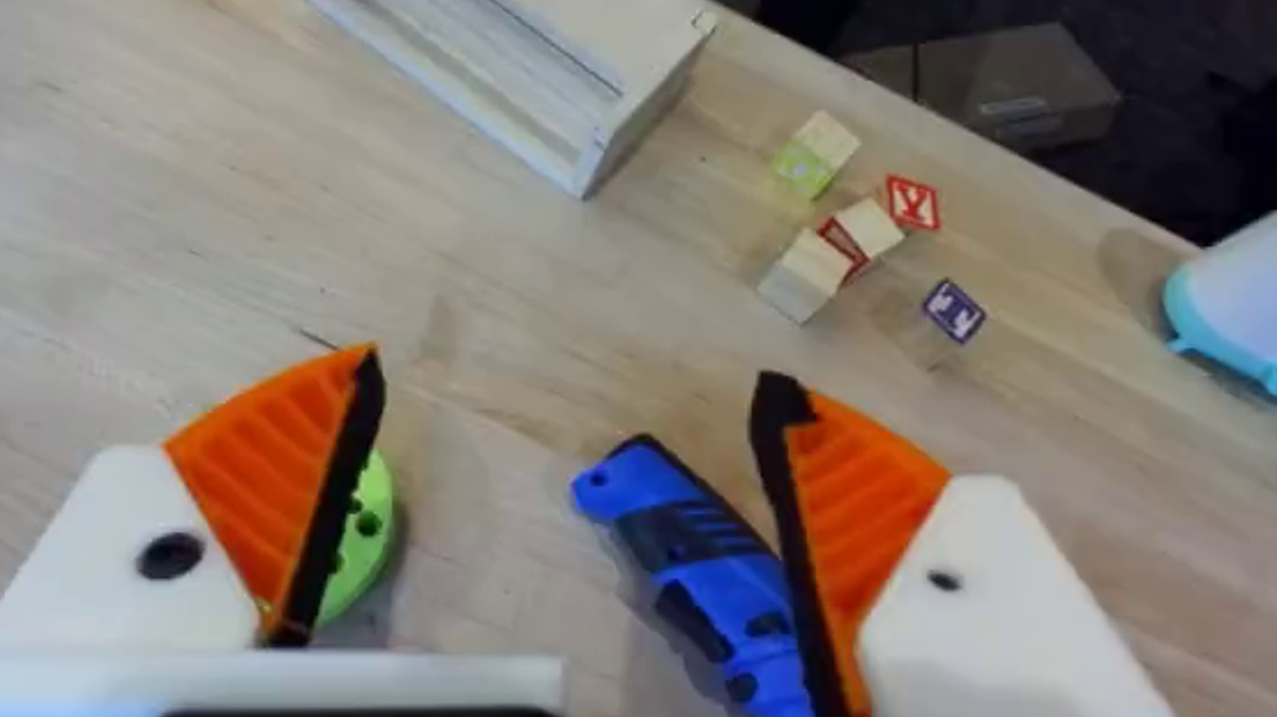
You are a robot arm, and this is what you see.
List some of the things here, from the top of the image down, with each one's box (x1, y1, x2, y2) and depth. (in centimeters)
1. cardboard box: [841, 23, 1120, 150], 178.1 cm
2. wooden letter block: [772, 111, 860, 198], 45.0 cm
3. light blue white container: [1164, 212, 1277, 397], 45.8 cm
4. wooden letter block: [758, 228, 853, 325], 41.0 cm
5. wooden letter block: [876, 279, 989, 371], 41.9 cm
6. green plastic disc: [316, 452, 396, 627], 31.1 cm

